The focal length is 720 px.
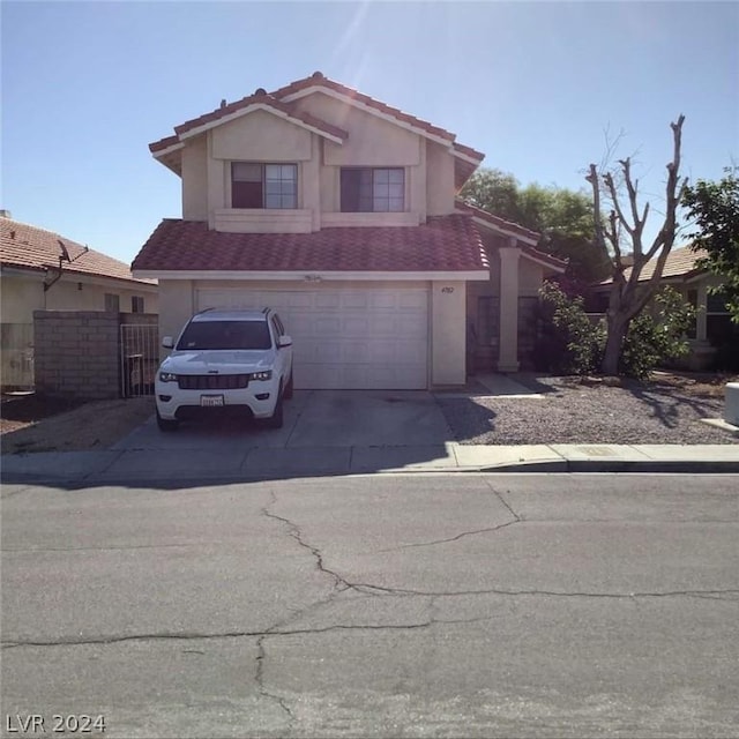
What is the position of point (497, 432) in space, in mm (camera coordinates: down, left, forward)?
(992, -2011, 11406)

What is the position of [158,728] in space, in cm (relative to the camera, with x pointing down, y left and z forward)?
(168, 99, 340)

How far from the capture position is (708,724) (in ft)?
11.2

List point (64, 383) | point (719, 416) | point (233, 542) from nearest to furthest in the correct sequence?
point (233, 542), point (719, 416), point (64, 383)

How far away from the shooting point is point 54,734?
11.1ft

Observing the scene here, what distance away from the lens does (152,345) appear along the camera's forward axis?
630 inches

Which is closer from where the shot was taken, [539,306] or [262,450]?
[262,450]

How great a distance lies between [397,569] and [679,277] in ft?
67.2

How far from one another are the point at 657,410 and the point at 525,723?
1078 cm

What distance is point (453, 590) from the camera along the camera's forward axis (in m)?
5.11

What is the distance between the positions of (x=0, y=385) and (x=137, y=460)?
8.32 m

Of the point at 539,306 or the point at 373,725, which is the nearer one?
the point at 373,725

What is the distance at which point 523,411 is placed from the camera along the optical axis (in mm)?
13039

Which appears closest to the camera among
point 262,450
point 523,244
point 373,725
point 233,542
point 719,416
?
point 373,725

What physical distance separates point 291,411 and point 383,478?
4.67 metres

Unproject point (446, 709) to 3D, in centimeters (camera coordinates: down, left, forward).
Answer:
(166, -38, 354)

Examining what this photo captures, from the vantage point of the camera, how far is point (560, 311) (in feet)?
64.7

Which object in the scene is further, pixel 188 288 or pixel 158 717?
pixel 188 288

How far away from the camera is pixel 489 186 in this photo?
132 ft

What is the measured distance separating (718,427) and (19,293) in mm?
16994

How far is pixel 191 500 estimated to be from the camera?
26.2 feet

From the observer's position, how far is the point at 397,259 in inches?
619

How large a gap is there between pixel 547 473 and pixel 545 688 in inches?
223
